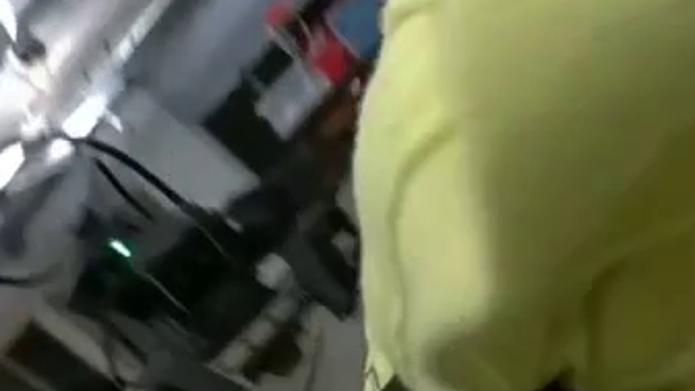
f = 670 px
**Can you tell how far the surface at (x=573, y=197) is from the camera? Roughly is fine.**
8 centimetres

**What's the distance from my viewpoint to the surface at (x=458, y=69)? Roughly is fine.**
9 centimetres

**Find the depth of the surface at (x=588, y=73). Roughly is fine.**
8 centimetres

